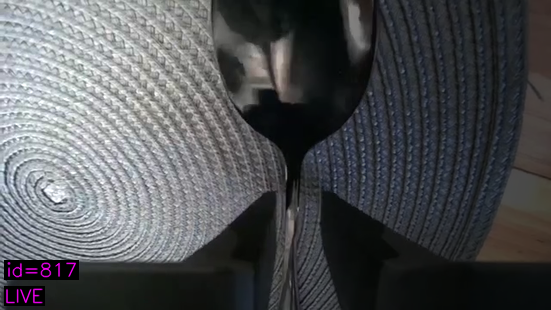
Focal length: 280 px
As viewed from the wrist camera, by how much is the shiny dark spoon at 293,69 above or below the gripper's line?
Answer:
up: 51 millimeters
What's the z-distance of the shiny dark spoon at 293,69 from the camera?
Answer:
83 millimeters
